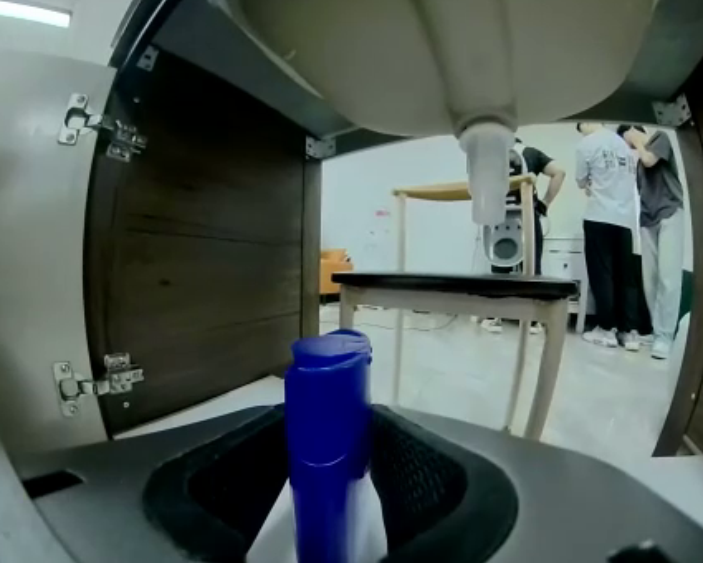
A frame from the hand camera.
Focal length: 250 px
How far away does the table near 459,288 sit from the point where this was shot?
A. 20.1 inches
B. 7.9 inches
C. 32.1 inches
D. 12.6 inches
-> D. 12.6 inches
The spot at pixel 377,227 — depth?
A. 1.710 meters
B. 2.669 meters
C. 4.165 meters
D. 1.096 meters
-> B. 2.669 meters
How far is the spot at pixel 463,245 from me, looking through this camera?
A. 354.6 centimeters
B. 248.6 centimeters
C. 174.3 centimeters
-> B. 248.6 centimeters
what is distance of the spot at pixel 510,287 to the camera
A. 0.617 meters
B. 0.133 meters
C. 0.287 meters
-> C. 0.287 meters
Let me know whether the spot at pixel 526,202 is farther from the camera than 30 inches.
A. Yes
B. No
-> B. No
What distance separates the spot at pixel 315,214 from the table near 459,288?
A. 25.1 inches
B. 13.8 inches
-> B. 13.8 inches
